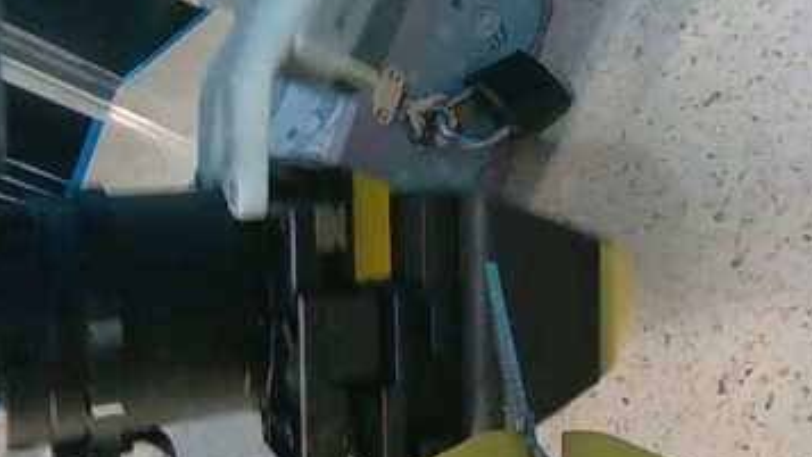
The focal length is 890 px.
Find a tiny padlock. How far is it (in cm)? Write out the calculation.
Location: (517, 92)
Edges: (489, 66), (550, 127)
Size in pixels = sqrt((550 - 489)^2 + (127 - 66)^2) = 86 px
Real size: about 3.4 cm
Distance = focal length * real size / size in pixels = 890 * 3.4 / 86 = 35.2 cm
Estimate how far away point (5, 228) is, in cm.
18.2
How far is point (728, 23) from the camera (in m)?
0.309
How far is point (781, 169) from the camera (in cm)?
26.8
